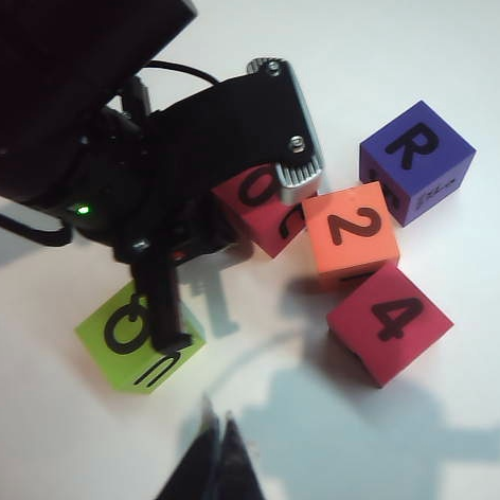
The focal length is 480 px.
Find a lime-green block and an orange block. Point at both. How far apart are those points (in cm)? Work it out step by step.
Lime-green block: at (124, 354), depth: about 29.2 cm
Orange block: at (350, 227), depth: about 29.5 cm
Gap in the image plane: about 15.7 cm
Depth gap = 29.5 - 29.2 = 0.3 cm
Total distance = sqrt(gap in the image plane^2 + depth gap^2) = sqrt(15.7^2 + 0.3^2) = 15.7 cm
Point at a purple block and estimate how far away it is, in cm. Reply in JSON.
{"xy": [418, 156], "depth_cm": 30.3}
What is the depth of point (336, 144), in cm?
37.2
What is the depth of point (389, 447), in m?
0.297
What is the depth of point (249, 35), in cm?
42.2
